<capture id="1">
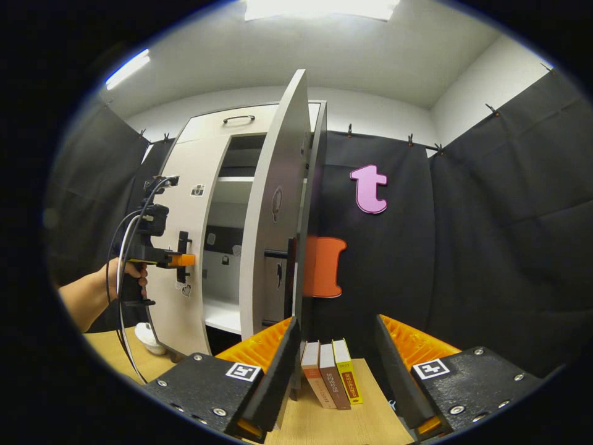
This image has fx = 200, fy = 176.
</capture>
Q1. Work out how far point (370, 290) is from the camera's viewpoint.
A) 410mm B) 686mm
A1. B)

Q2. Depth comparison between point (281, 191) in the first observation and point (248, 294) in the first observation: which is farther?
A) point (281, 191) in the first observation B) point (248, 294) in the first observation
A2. A)

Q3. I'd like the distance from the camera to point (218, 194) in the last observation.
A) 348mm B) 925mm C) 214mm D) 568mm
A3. D)

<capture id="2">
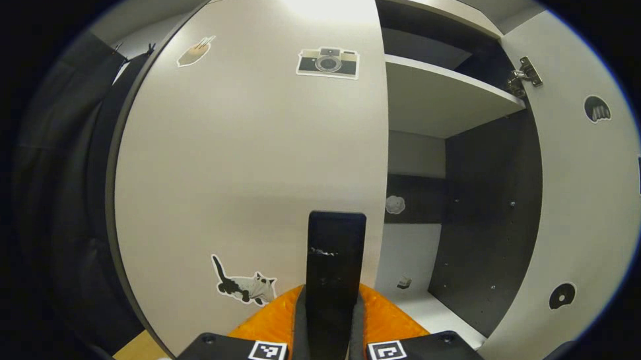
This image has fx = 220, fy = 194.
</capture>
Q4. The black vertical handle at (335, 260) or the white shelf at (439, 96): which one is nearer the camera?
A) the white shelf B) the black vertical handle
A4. B)

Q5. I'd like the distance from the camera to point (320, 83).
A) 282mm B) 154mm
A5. B)

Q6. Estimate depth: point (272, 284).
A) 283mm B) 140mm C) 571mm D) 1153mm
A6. B)

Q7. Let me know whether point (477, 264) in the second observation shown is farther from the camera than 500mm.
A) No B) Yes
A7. A)

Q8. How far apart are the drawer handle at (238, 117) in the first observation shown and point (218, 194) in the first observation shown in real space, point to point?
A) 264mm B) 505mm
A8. A)

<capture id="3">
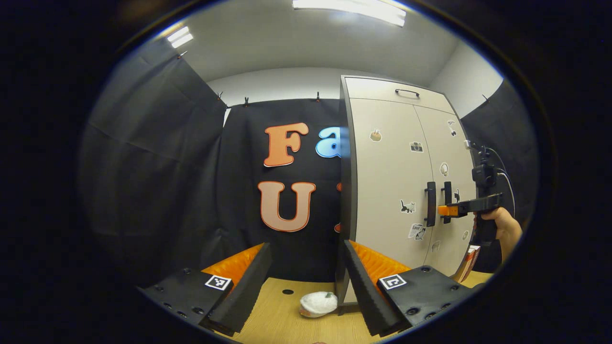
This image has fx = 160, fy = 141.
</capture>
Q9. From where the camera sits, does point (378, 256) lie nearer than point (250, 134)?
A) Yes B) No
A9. A)

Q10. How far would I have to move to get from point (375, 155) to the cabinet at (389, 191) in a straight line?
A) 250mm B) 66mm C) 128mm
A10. C)

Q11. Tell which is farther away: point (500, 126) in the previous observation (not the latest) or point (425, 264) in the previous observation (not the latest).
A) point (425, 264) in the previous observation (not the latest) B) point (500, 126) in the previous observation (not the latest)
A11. A)

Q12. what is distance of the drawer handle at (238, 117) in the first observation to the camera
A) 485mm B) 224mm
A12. A)

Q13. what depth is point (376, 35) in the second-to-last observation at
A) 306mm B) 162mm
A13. B)

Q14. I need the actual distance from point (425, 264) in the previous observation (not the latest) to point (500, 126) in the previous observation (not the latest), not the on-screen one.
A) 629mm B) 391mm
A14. B)

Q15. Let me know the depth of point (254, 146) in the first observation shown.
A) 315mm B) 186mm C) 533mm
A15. C)

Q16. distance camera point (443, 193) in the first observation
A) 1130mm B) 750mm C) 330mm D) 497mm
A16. B)

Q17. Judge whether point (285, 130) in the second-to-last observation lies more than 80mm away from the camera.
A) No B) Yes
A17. B)

